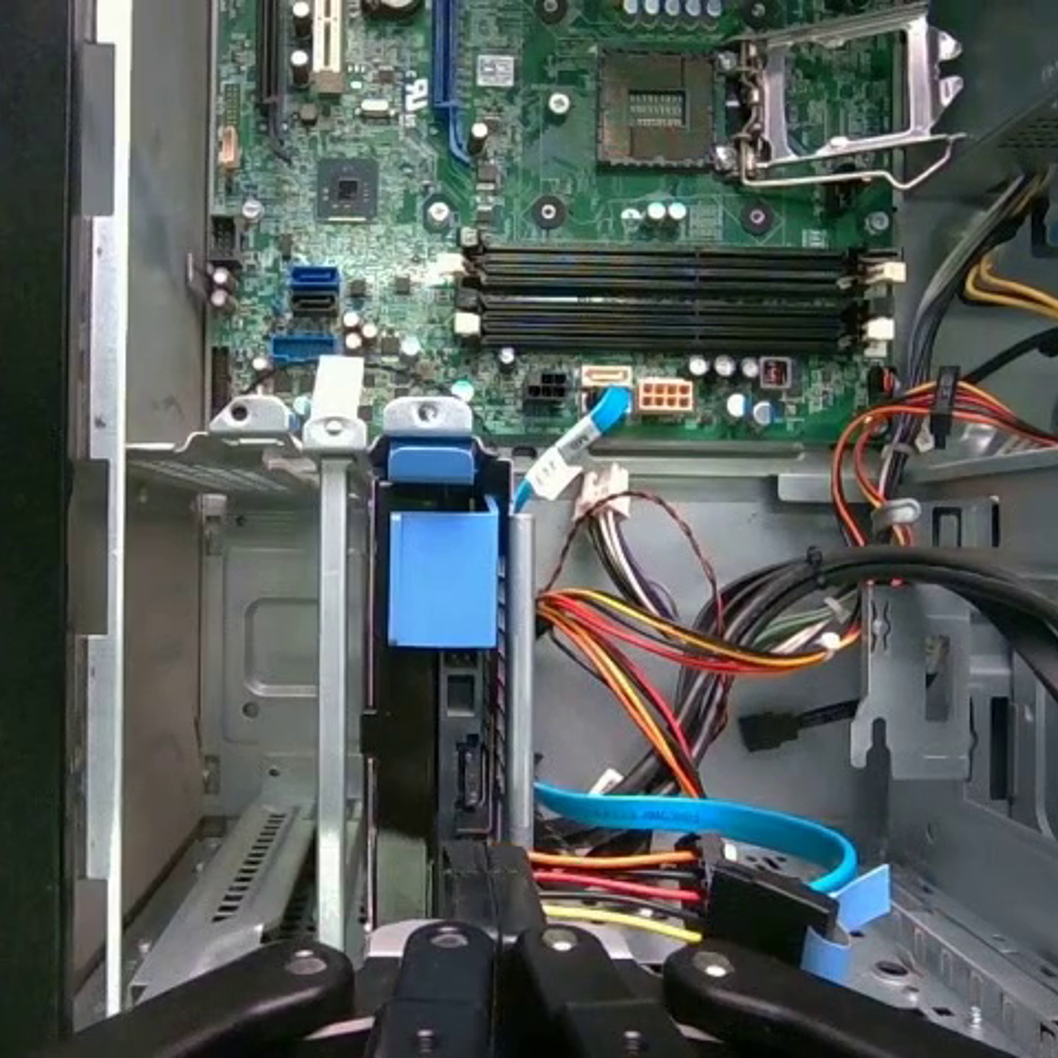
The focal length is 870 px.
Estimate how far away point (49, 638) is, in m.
0.153
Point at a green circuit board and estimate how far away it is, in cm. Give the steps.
Location: (349, 177)
Edge pixels: (217, 221), (889, 221)
Size in pixels = 889 − 217 = 672 px
Actual size ≈ 23.9 cm
Depth = focal length × actual size ÷ size in pixels = 870 × 23.9 ÷ 672 = 30.9 cm
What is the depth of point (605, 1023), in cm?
9.1
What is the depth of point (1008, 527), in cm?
25.2
